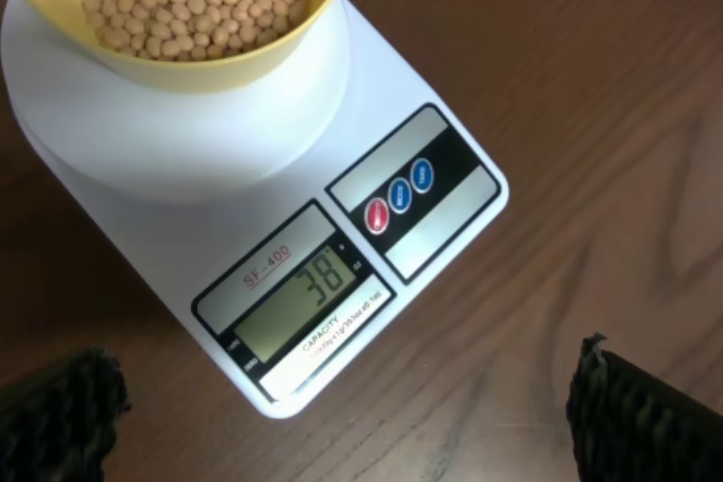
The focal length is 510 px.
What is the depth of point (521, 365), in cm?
23.6
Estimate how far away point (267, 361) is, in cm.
20.3
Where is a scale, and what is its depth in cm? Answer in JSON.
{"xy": [289, 195], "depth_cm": 21.7}
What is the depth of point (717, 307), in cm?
26.0
